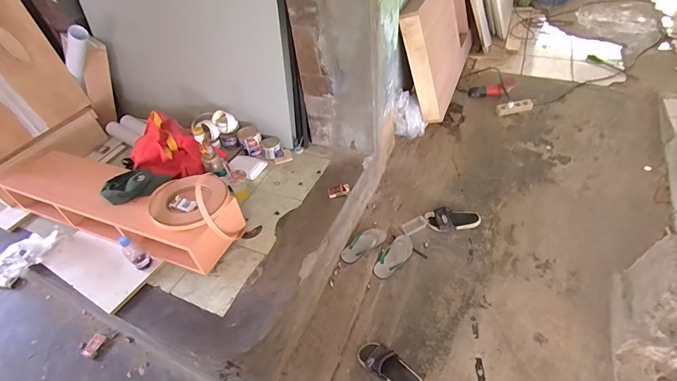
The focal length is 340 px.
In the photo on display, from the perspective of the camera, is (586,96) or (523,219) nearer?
(523,219)

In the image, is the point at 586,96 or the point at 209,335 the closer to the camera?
the point at 209,335

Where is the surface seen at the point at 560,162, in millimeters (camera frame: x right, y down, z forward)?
(1208, -151, 1836)

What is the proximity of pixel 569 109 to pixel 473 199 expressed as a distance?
92.4 cm

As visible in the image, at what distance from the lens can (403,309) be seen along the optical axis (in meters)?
1.45

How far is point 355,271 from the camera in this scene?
1537 millimetres

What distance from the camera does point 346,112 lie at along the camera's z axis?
156.6 cm

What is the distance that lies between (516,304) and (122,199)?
1643 millimetres

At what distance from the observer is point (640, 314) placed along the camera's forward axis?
1198 millimetres

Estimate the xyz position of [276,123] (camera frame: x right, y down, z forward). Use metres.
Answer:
(-0.417, -0.454, 2.274)

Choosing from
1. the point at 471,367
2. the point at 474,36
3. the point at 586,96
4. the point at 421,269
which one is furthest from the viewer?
the point at 474,36

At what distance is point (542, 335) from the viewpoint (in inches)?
52.11

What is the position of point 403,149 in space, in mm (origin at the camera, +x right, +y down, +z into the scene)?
(384, -242, 2003)

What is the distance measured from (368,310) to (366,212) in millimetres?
512

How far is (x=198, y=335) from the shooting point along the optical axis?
1.11 m

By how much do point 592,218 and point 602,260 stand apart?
22.0 centimetres

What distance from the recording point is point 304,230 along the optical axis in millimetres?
1371

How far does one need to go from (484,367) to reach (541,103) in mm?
1611

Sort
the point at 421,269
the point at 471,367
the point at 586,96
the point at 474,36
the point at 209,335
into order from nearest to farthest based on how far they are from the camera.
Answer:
the point at 209,335 < the point at 471,367 < the point at 421,269 < the point at 586,96 < the point at 474,36

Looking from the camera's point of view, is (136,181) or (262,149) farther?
(262,149)

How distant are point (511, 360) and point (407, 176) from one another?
97.9 centimetres

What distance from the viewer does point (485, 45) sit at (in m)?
2.52

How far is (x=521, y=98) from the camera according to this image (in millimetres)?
2086
